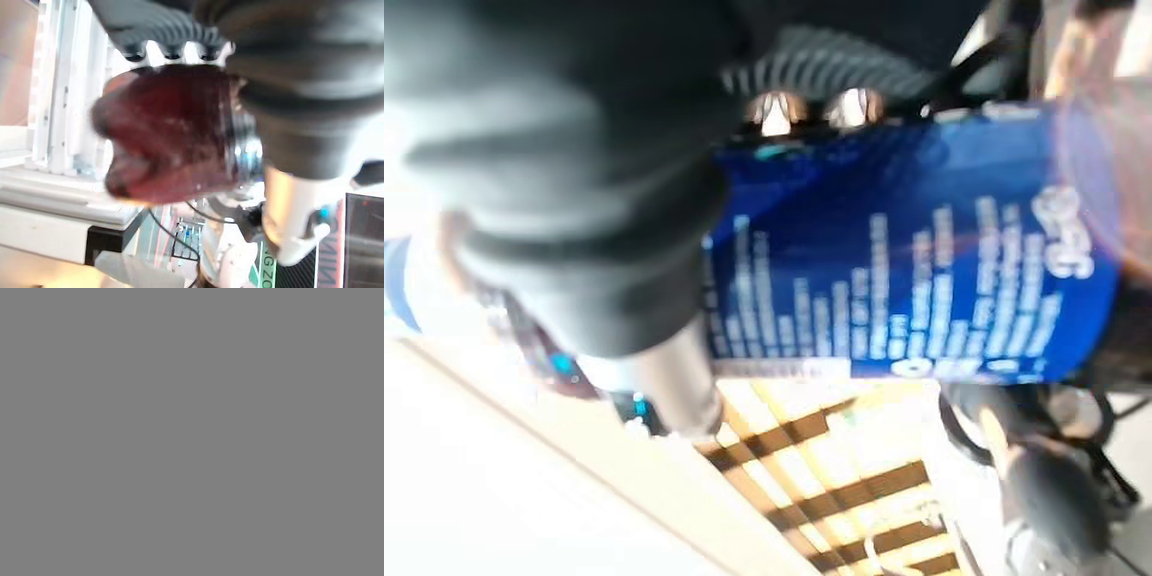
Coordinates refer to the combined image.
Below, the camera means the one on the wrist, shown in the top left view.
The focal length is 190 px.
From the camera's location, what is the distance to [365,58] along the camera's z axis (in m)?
0.044

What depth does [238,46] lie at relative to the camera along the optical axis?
0.185 ft

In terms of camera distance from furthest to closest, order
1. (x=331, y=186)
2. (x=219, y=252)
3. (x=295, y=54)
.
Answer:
(x=219, y=252), (x=331, y=186), (x=295, y=54)

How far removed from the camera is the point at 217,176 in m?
0.081

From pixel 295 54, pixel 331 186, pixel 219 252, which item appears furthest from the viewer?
pixel 219 252

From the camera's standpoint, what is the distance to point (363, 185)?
5.54 inches

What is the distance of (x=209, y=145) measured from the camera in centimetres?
7.9

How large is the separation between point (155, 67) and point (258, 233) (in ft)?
0.558

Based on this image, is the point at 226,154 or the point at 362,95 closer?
the point at 362,95

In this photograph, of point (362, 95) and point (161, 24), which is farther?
point (161, 24)

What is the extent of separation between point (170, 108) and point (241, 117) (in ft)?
0.098

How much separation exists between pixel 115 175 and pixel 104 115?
2.7 centimetres

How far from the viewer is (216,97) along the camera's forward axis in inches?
3.06

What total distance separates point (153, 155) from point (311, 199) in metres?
0.065

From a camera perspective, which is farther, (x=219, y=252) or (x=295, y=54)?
(x=219, y=252)

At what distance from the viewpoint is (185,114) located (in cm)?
7.9

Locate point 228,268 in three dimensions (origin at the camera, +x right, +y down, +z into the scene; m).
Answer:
(0.041, 0.140, 0.232)

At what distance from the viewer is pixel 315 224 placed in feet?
0.263

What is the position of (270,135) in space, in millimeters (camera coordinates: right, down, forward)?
(25, -6, 63)

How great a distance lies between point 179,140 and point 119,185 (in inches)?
1.31

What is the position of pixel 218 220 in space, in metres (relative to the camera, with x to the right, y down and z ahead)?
(0.026, 0.074, 0.210)

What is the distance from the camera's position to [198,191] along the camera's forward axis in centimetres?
8.2
